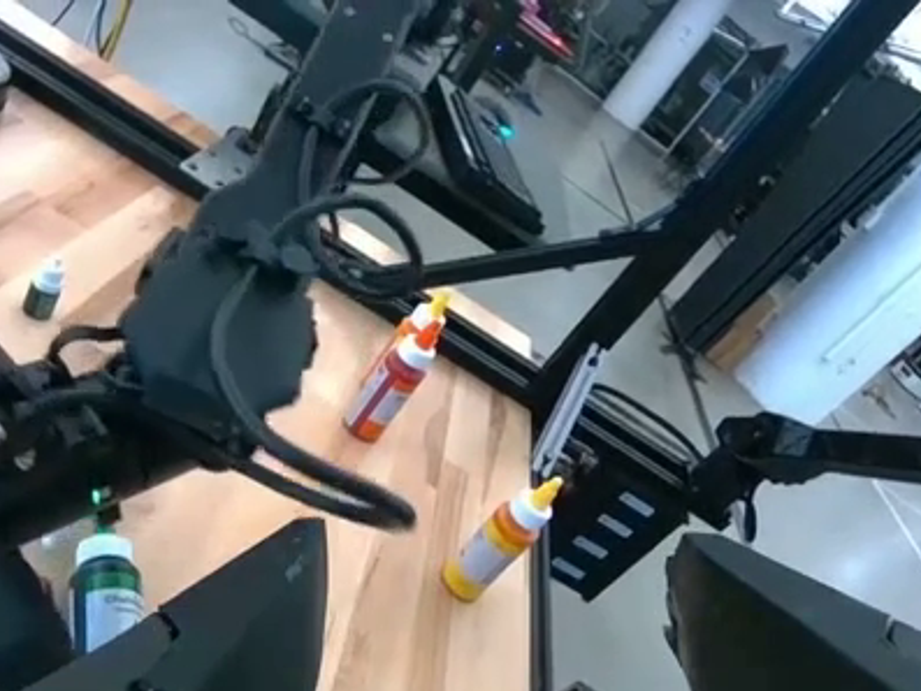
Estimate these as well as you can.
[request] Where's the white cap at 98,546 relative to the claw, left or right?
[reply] Left.
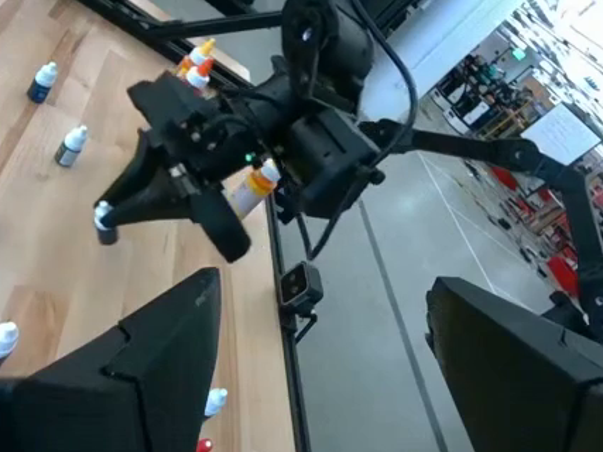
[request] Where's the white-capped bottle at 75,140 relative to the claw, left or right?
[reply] Left.
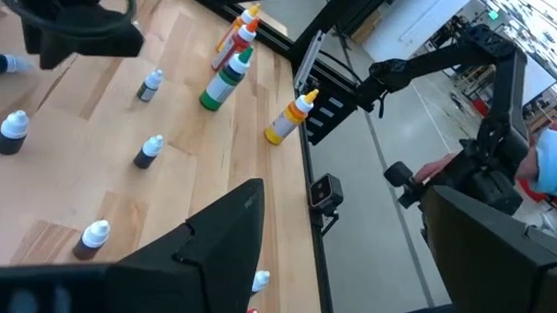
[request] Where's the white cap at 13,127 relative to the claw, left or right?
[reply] Left.
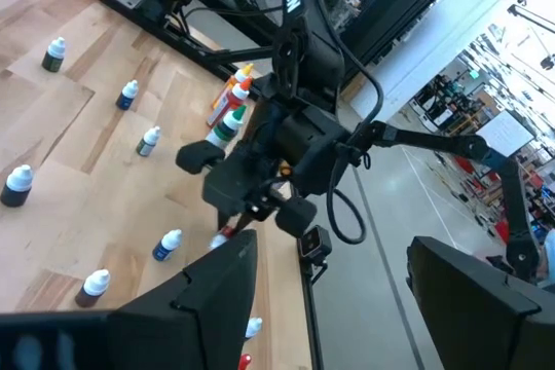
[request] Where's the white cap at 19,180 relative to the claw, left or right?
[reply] Left.
